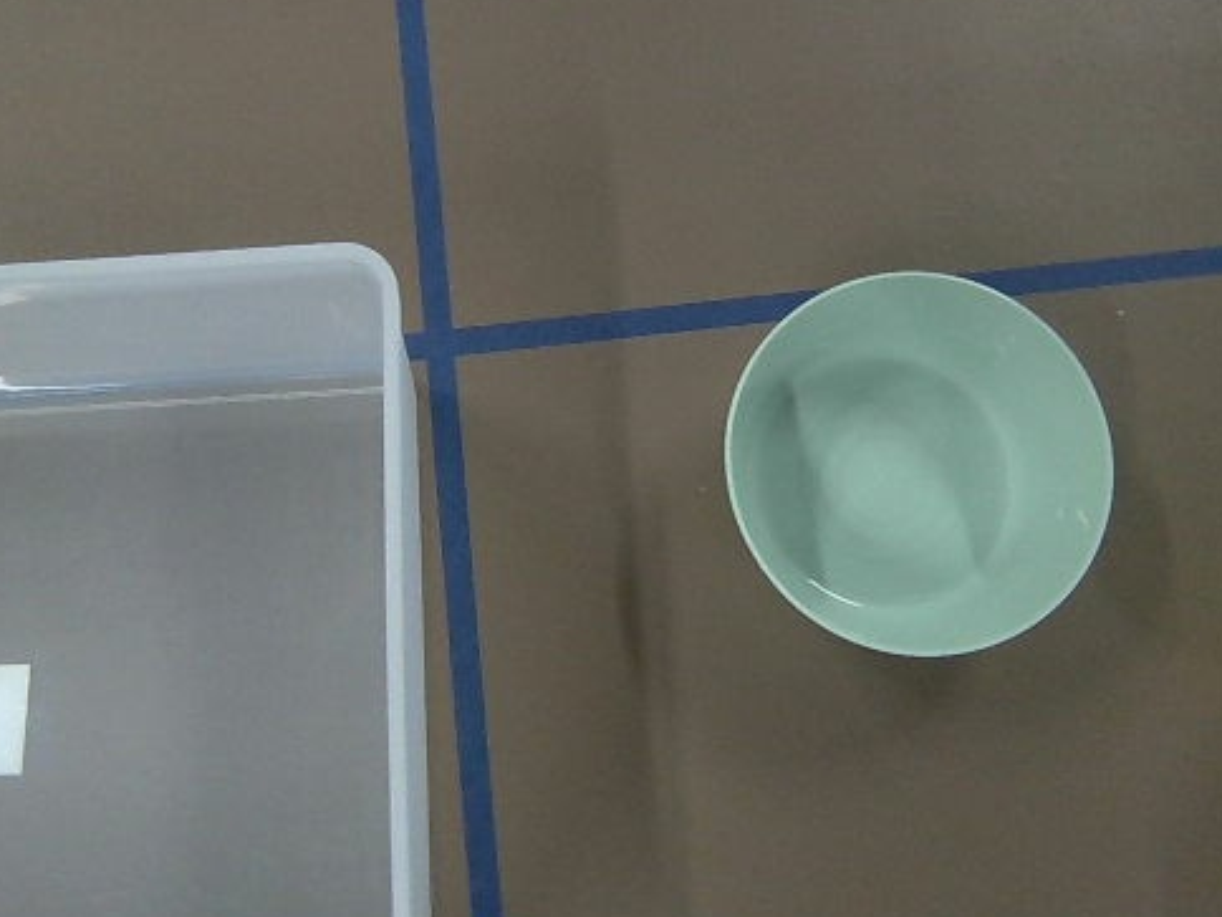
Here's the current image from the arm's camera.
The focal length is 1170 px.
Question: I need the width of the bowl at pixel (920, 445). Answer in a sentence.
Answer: The real-world width of the bowl at pixel (920, 445) is close to 11.9 centimetres.

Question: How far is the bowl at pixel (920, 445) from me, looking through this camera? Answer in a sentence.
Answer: The bowl at pixel (920, 445) lies at roughly 39.6 centimetres from the camera.

